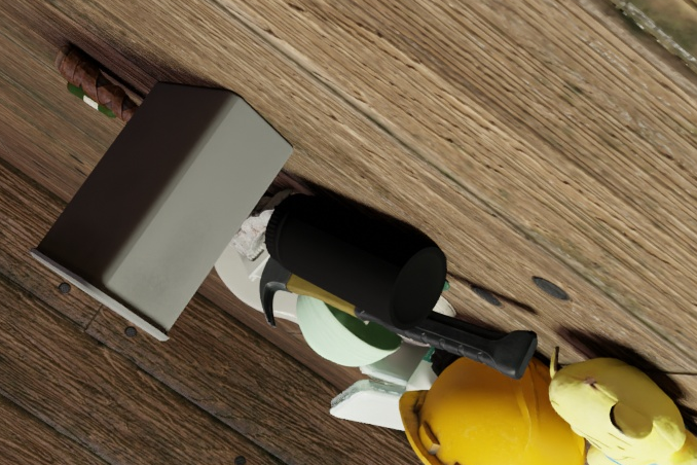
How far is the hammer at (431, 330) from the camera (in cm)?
97.8
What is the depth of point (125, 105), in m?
1.048
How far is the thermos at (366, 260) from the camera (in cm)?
95.8
